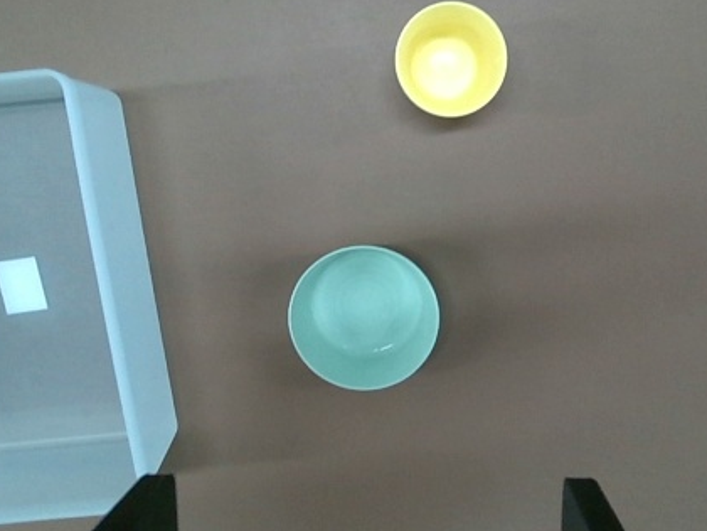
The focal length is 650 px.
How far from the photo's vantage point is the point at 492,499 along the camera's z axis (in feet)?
2.00

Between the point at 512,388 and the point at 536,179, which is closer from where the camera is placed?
the point at 536,179

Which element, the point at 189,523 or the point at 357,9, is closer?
the point at 357,9

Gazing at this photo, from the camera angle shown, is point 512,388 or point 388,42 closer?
point 388,42

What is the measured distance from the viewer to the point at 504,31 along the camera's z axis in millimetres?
507

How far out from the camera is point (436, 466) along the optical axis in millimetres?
604

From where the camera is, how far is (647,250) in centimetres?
54.2

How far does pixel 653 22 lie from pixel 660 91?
0.182 feet

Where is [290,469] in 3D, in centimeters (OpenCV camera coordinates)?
(-5.7, 18.8, 61.6)

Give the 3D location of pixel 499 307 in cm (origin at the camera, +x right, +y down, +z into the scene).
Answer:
(12.8, 3.7, 56.5)

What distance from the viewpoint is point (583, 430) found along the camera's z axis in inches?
23.06

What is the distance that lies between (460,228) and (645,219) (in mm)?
159

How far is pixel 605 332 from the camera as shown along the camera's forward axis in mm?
563

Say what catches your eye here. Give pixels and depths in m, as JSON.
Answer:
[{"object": "cup", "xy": [451, 59], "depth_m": 0.513}, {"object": "bowl", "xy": [366, 317], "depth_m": 0.567}]

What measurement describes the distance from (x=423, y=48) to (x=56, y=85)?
0.892 ft

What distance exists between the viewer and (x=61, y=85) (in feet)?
1.48

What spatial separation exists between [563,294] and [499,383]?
0.10 meters

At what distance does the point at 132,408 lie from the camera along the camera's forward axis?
50.3 cm
